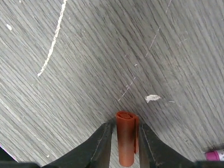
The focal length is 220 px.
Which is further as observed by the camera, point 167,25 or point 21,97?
point 21,97

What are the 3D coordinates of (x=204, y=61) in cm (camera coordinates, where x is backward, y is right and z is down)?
(-12.7, 5.5, -1.3)

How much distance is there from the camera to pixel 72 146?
0.520 feet

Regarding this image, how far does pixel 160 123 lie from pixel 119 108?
1.20 inches

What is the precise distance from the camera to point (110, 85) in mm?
137

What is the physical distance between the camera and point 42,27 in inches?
4.96

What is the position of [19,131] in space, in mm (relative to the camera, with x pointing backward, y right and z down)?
(-156, -66, 34)

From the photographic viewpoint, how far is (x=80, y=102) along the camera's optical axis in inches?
5.64

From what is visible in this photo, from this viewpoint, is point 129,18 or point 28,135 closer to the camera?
point 129,18

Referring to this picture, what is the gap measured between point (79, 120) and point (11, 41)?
6.3 cm

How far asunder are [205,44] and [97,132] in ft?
0.261

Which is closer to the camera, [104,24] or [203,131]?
[104,24]

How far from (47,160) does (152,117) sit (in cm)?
8.8

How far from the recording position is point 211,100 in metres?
0.136

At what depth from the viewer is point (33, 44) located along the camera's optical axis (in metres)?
0.130

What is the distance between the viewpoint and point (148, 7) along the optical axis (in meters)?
0.118

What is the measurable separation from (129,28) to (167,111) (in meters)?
0.059

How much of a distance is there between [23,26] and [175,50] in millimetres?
87

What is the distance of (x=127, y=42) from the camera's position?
0.126 meters

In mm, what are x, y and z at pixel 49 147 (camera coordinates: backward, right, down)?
(-160, -46, 47)

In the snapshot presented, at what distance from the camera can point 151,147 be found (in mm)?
94
